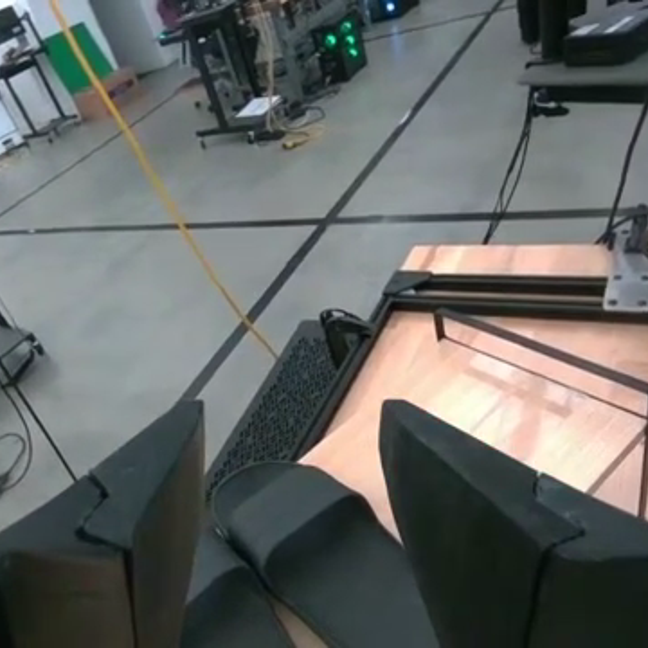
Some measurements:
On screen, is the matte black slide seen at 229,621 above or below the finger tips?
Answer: below
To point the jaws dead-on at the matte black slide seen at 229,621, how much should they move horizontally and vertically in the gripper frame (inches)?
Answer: 0.8 inches to the left, 10.1 inches down
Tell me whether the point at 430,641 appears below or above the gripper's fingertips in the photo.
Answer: below
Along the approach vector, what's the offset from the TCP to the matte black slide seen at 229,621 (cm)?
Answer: 19.6 centimetres
